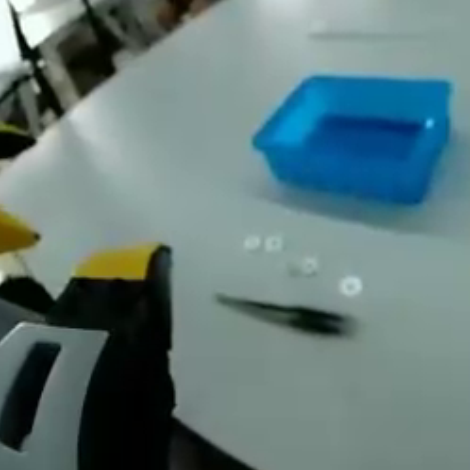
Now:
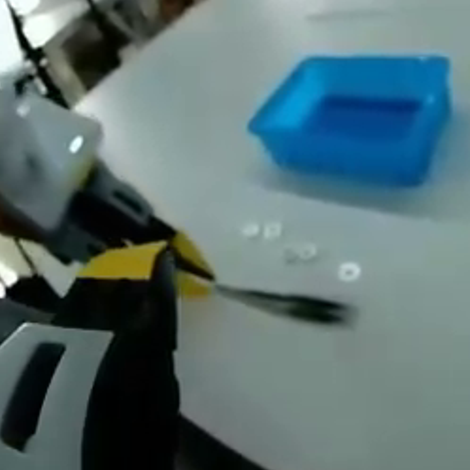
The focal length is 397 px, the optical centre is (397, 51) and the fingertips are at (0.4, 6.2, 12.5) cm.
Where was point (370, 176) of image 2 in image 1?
[373, 194]
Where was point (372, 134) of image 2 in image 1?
[375, 154]
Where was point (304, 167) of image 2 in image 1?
[307, 183]
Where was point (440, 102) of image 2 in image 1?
[441, 125]
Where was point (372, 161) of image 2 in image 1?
[375, 180]
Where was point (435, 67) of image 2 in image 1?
[436, 90]
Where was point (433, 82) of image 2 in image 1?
[434, 105]
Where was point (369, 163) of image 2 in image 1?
[371, 181]
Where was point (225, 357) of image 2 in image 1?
[223, 366]
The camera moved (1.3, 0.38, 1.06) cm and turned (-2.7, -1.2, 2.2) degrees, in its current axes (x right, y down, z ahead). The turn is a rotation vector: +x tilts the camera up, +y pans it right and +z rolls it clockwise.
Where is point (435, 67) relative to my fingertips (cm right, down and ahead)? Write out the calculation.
Same point in image 1: (436, 90)
Lens distortion: too large to triangulate
Depth ~ 38.2 cm
Right of the camera = (x - centre x) * depth / focal length = (435 - 397) * 38.2 / 397 = 3.7 cm
Down from the camera = (y - centre y) * depth / focal length = (67 - 51) * 38.2 / 397 = 1.5 cm
Offset = (right, down, depth) - fingertips = (3.7, 1.5, 38.2) - (0.4, 6.2, 12.5) = (3.3, -4.7, 25.7) cm
Between the fingers? no
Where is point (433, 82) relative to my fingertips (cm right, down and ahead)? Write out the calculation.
Same point in image 1: (434, 105)
Lens distortion: too large to triangulate
Depth ~ 39.1 cm
Right of the camera = (x - centre x) * depth / focal length = (433 - 397) * 39.1 / 397 = 3.5 cm
Down from the camera = (y - centre y) * depth / focal length = (82 - 51) * 39.1 / 397 = 3.1 cm
Offset = (right, down, depth) - fingertips = (3.5, 3.1, 39.1) - (0.4, 6.2, 12.5) = (3.1, -3.1, 26.6) cm
Between the fingers? no
